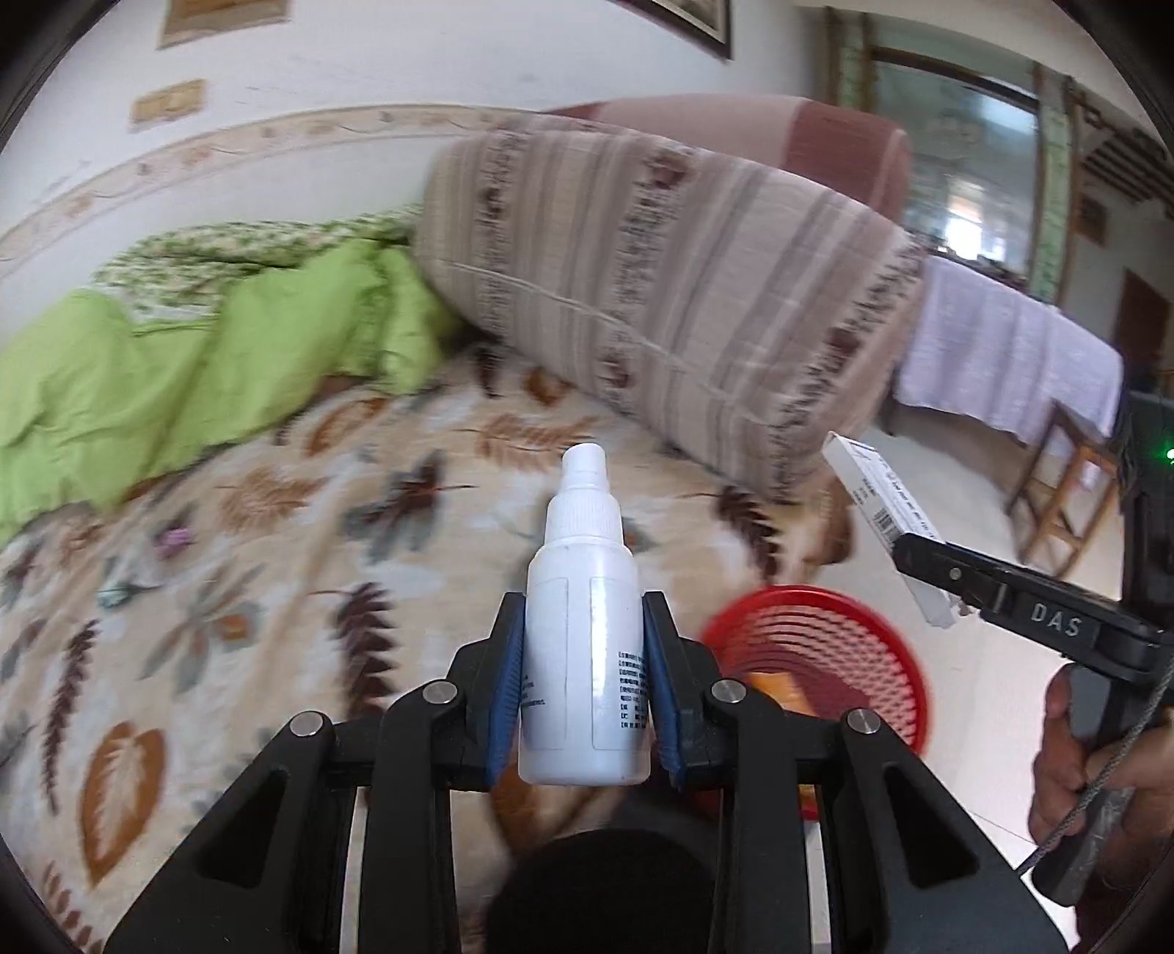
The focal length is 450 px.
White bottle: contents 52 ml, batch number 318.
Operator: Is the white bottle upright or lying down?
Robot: Upright, held in the gripper
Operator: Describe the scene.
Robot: A gripper holds a white bottle above a bed covered with a leaf-patterned sheet, with green bedding and a large striped cushion-like bundle behind. To the right, a hand holds another gripper with a small white box, near a red plastic basket on a pale floor. A wooden stool and a table draped with a light cloth stand further back.
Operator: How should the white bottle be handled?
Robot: Grip it gently around the body and keep it upright so it isn't squeezed or spilled.
Operator: Depth-wise, the white spray bottle at (584,646) or the bed at (221,588): which comes first? Answer in JSON.
Robot: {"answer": "white spray bottle"}
Operator: Now find how far the white spray bottle at (584,646) is from the red basket at (822,661). (Unit: inches) Answer in JSON.
Robot: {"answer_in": 15}
Operator: Do you know how wide the white spray bottle at (584,646) is? (Unit: inches) Answer in JSON.
Robot: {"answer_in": 1}
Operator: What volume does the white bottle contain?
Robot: The white bottle contains 52 ml.
